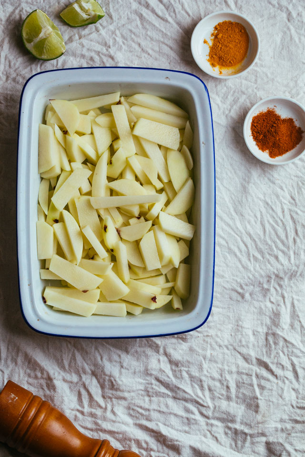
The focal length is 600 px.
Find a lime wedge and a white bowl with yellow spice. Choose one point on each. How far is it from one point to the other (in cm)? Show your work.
Lime wedge: at (42, 36), depth: about 67.3 cm
White bowl with yellow spice: at (225, 44), depth: about 69.2 cm
Offset across the image: about 20.6 cm
Depth offset = 69.2 - 67.3 = 1.9 cm
Total distance = sqrt(offset across the image^2 + depth offset^2) = sqrt(20.6^2 + 1.9^2) = 20.7 cm
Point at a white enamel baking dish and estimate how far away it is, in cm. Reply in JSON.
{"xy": [202, 204], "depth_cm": 62.1}
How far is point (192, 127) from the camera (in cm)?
65.0
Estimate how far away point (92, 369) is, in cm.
68.3
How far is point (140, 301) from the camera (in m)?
0.64
